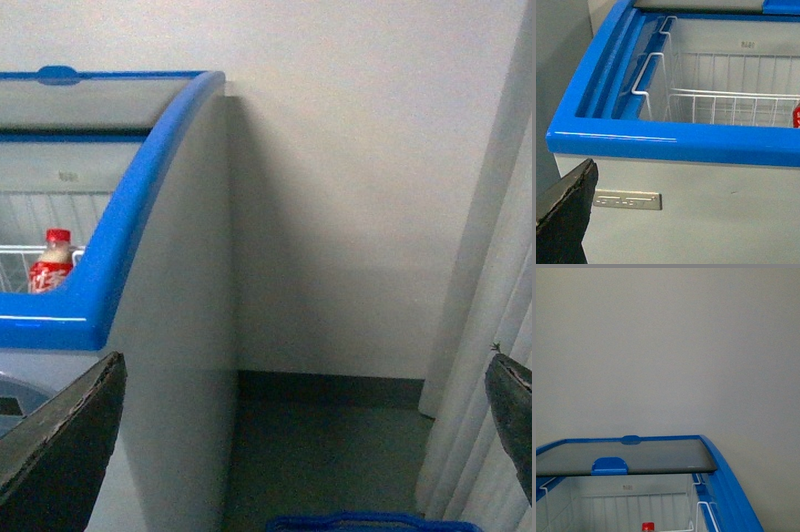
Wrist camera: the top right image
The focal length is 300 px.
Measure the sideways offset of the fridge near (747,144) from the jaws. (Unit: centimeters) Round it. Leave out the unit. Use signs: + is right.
4
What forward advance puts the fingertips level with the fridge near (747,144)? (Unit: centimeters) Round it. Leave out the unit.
12
